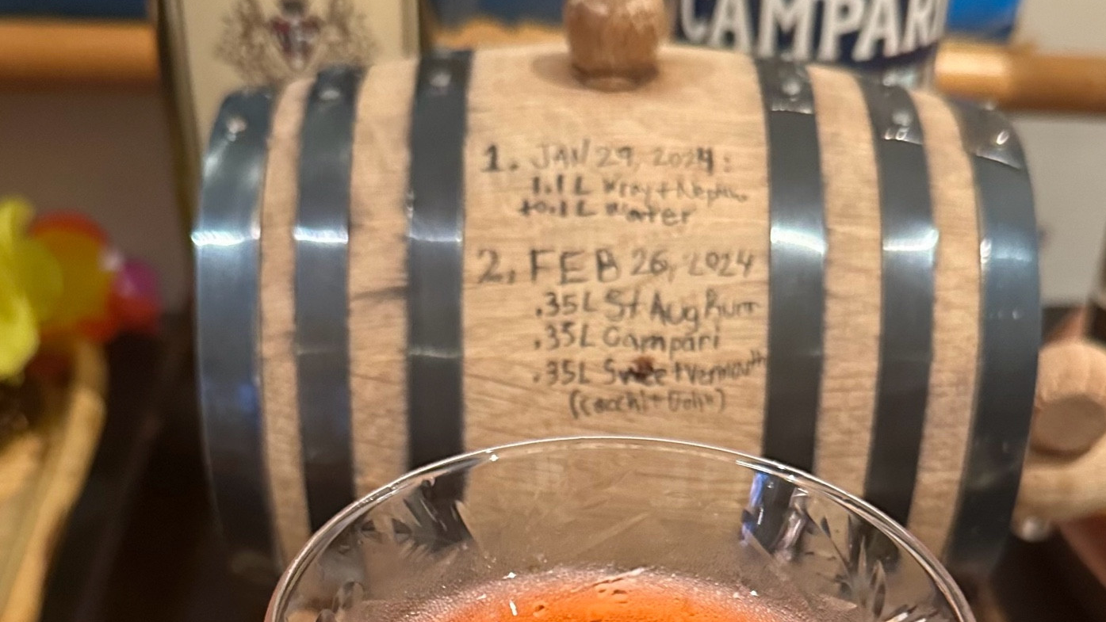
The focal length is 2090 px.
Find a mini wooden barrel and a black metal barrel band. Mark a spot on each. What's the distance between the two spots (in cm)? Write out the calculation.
Mini wooden barrel: at (614, 281), depth ≈ 47.6 cm
Black metal barrel band: at (235, 318), depth ≈ 48.0 cm
Offset across the image ≈ 8.7 cm
Depth offset = 48.0 − 47.6 = 0.4 cm
Straight-line distance = √(offset across the image² + depth offset²) = √(8.7² + 0.4²) = 8.7 cm
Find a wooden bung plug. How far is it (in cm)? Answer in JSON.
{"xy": [614, 26], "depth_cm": 47.7}
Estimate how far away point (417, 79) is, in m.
0.50
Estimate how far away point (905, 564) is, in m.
0.42
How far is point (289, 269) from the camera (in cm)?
47.9
